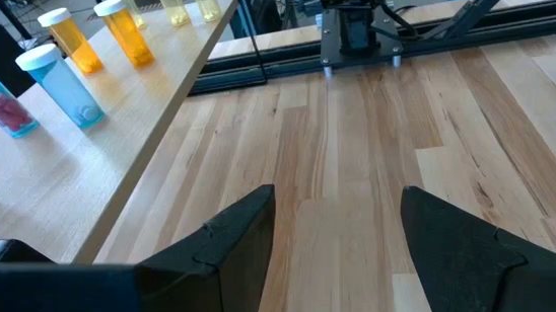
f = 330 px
(1) To center the white cap located at (43,55) on the gripper's axis, what sideways and vertical motion is required? Reply in plain English.
Solution: That's 20.0 centimetres to the left and 3.7 centimetres up.
(2) The yellow bottle located at (56,20) on the left side of the tool? (yes/no)
Solution: yes
(3) How far must the jaws travel forward to reach the level of the white cap located at (43,55)? Reply in plain English.
Solution: Around 13.7 centimetres forward.
